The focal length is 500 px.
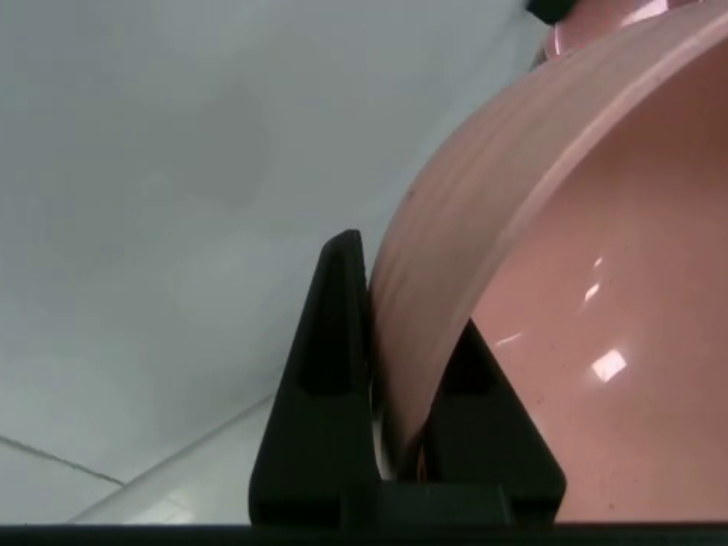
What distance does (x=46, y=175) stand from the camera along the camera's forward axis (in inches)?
5.87

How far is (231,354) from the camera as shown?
34.4cm

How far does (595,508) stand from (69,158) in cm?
18.9

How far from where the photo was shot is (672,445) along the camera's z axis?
0.155m

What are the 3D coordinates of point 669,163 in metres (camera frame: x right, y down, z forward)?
(0.080, -0.029, 0.135)

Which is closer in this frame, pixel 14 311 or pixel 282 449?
pixel 282 449

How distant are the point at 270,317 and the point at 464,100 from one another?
18.4cm

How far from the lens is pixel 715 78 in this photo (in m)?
0.114

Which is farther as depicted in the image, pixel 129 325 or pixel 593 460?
pixel 129 325

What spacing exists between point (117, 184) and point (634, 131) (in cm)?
15.8

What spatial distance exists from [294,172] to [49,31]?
11.8cm

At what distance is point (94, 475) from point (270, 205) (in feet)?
0.940

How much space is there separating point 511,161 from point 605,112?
0.014m

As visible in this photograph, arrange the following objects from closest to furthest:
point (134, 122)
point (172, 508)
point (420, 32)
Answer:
point (134, 122)
point (420, 32)
point (172, 508)

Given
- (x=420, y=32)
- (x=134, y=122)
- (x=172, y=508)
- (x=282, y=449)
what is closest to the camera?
(x=282, y=449)

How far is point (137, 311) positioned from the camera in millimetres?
236

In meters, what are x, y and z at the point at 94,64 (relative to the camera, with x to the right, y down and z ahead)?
(-0.073, -0.057, 0.133)

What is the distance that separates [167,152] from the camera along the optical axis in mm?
172

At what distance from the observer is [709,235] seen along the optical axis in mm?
146

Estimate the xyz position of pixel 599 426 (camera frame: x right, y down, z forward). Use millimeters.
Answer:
(73, 48, 157)

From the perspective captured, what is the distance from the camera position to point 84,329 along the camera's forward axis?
221mm

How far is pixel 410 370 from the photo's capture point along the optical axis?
0.076 metres

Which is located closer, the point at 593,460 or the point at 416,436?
the point at 416,436
